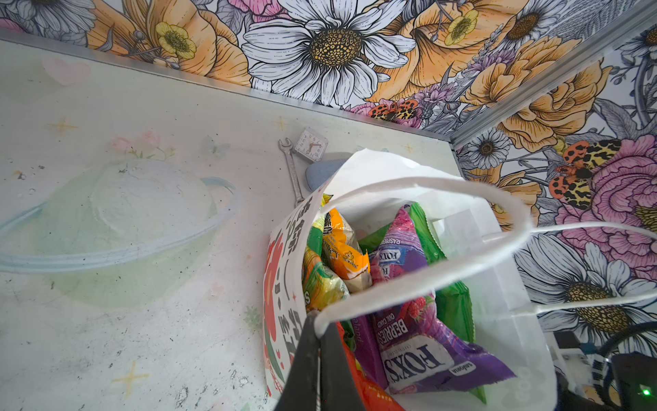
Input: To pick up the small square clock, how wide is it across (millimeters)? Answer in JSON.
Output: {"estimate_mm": 57}
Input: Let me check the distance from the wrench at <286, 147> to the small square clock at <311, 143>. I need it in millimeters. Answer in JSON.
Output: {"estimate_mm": 52}
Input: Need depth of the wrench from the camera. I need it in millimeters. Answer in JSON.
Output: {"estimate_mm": 467}
